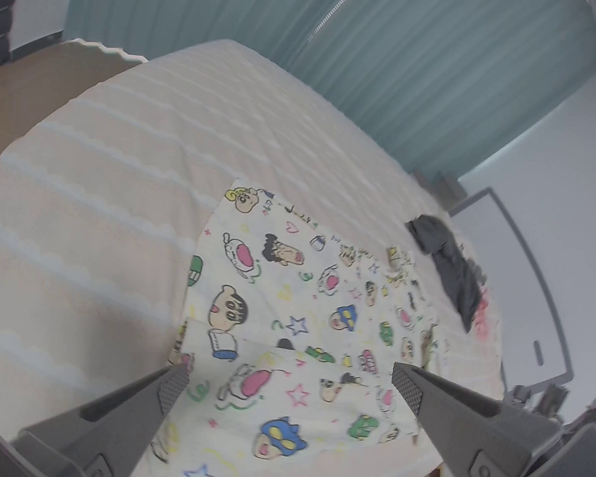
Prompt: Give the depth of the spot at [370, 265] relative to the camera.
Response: 0.416 m

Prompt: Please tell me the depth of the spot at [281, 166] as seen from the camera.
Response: 0.412 m

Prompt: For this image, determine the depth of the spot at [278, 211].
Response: 0.326 m

